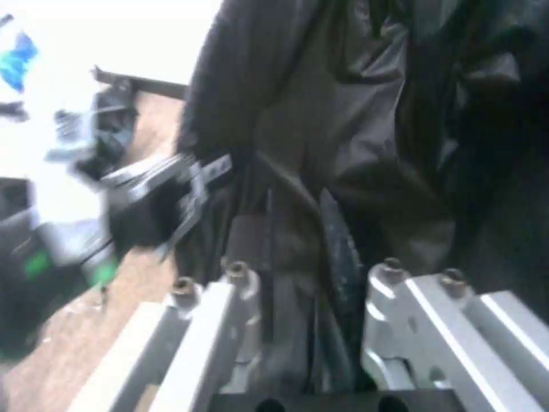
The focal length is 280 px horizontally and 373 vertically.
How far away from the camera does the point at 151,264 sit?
695 millimetres
